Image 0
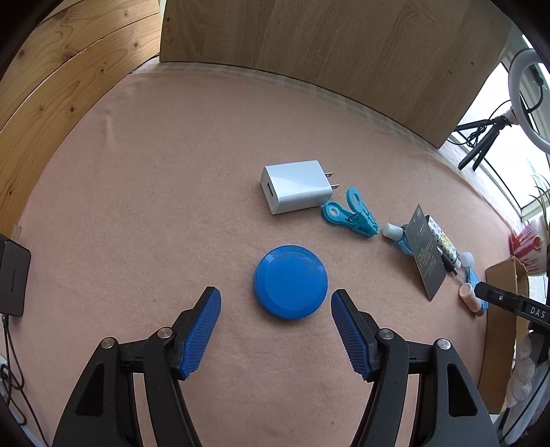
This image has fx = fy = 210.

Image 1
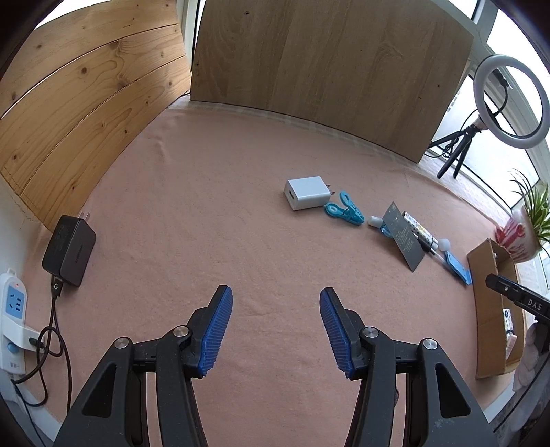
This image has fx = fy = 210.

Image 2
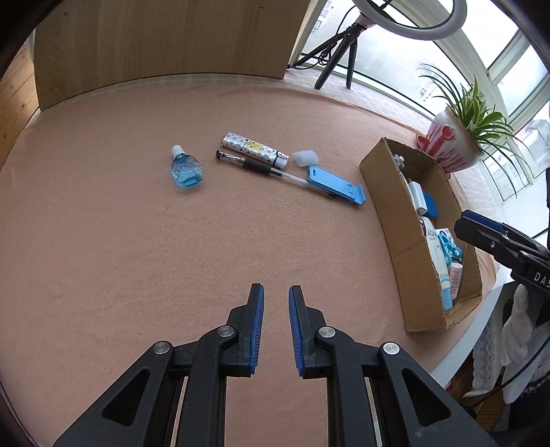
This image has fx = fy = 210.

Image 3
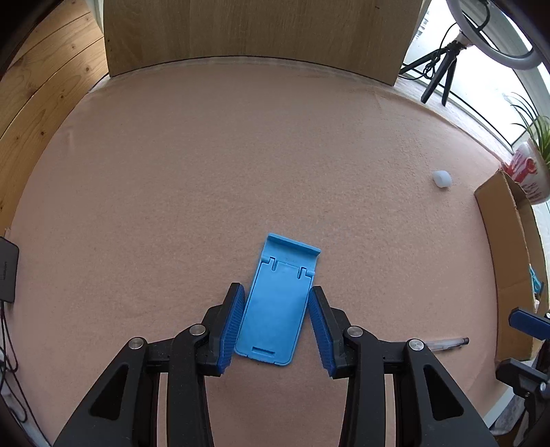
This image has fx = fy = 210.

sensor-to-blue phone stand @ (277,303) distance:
11.9 cm
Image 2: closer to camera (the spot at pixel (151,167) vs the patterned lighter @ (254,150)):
The spot at pixel (151,167)
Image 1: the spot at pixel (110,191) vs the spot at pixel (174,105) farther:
The spot at pixel (174,105)
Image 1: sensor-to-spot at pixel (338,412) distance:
14.3 cm
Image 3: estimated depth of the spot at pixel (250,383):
10.5 cm
